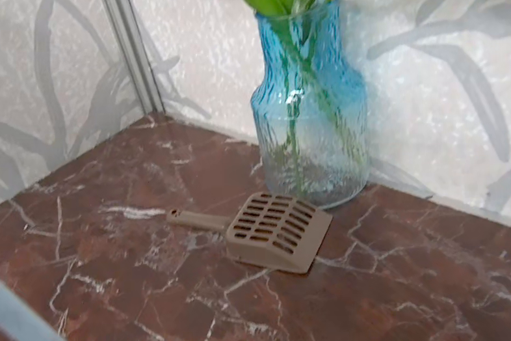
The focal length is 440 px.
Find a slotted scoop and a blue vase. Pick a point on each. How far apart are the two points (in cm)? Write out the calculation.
Slotted scoop: pixel (276, 230), depth: about 44.8 cm
Blue vase: pixel (311, 92), depth: about 43.9 cm
Difference across the image: about 13.4 cm
Depth difference = 44.8 - 43.9 = 0.9 cm
Straight-line distance = sqrt(difference across the image^2 + depth difference^2) = sqrt(13.4^2 + 0.9^2) = 13.4 cm
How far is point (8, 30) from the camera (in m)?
0.640
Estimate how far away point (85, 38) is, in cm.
71.7
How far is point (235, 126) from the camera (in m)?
0.705
